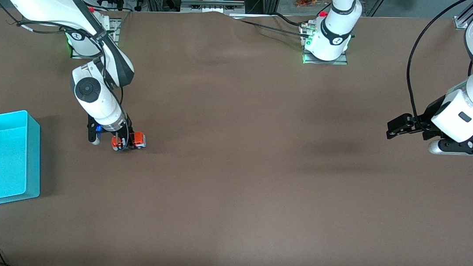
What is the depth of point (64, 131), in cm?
114.4
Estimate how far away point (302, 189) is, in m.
1.064
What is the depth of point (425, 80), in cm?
122.4
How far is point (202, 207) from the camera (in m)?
1.045
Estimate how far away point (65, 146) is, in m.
1.126
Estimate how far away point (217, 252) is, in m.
0.995
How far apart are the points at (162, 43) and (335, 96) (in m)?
0.782
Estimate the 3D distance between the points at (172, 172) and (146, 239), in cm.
25.9
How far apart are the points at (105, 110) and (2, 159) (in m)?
0.608
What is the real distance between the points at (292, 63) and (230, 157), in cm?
51.0
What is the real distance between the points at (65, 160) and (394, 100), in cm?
135.1
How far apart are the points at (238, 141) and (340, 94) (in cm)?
47.9
